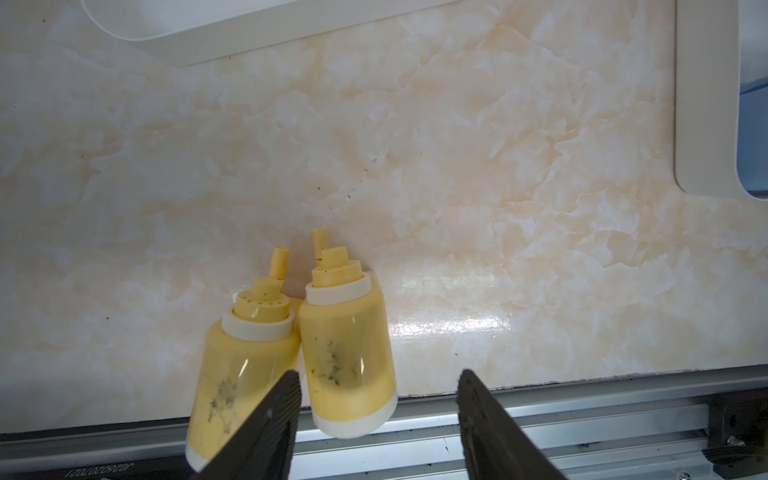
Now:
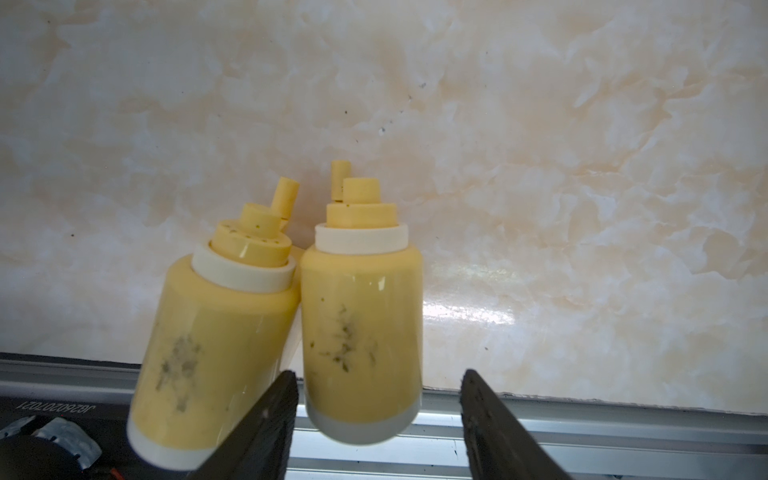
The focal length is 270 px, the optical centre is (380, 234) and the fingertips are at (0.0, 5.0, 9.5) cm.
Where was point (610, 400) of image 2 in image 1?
[563, 380]
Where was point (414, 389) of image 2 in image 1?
[389, 390]
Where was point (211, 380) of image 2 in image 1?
[245, 407]
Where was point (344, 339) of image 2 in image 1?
[333, 363]
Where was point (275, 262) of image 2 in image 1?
[280, 317]
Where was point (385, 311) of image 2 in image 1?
[359, 339]
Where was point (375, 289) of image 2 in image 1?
[351, 324]
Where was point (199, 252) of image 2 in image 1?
[226, 319]
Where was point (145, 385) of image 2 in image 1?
[199, 419]
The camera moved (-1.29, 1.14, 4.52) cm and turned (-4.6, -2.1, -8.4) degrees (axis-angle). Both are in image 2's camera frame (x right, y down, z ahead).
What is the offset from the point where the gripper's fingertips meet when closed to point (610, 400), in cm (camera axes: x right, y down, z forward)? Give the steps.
Match in image 1: (563, 380)
Lens distortion: small
Without the rotation = (563, 380) rotated by (4.6, 2.1, 8.4) degrees = (548, 381)
Shift in x = 548 − 610 = -62 px
Pixels from centre = 548 − 380 = 168 px
Depth = (focal length × move right − pixels from centre × move ahead) / shift = (270 × (-1.29) − 168 × 4.52) / (-62) = (-348.3 − 759.36) / (-62) = -1107.66 / (-62) = 17.9 cm
Right of the camera ≈ 15.3 cm
Down from the camera ≈ 10.4 cm
From the fingertips = (right, down, depth) − fingertips = (15.3, 10.4, 17.9) − (0.0, 5.0, 9.5) = (15.3, 5.4, 8.4) cm
Would the fingertips close on that exact spot? no
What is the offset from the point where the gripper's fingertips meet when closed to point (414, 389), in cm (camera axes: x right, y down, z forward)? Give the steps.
Match in image 1: (389, 390)
Lens distortion: small
Without the rotation = (389, 390) rotated by (4.6, 2.1, 8.4) degrees = (378, 363)
Shift in x = 378 − 414 = -36 px
Pixels from centre = 378 − 380 = -2 px
Depth = (focal length × move right − pixels from centre × move ahead) / shift = (270 × (-1.29) − (-2) × 4.52) / (-36) = (-348.3 − (-9.04)) / (-36) = -339.26 / (-36) = 9.4 cm
Right of the camera ≈ 1.2 cm
Down from the camera ≈ 5.1 cm
From the fingertips = (right, down, depth) − fingertips = (1.2, 5.1, 9.4) − (0.0, 5.0, 9.5) = (1.2, 0.1, -0.1) cm
Would the fingertips close on that exact spot? yes
